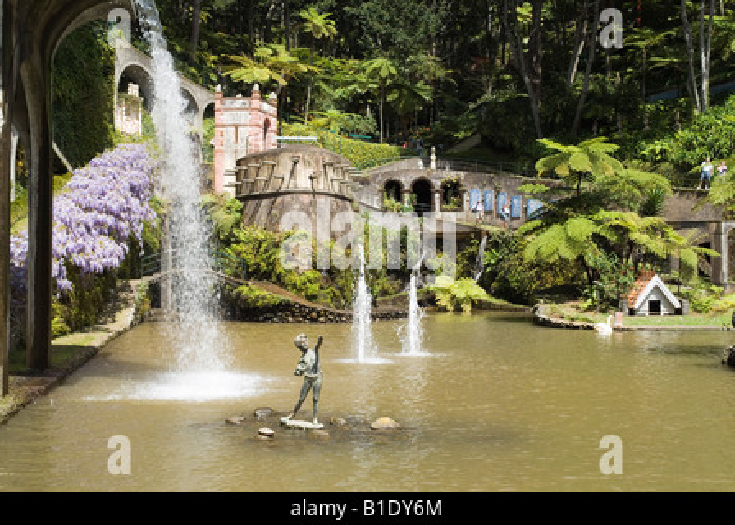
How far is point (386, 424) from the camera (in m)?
11.125
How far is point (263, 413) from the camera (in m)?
11.727
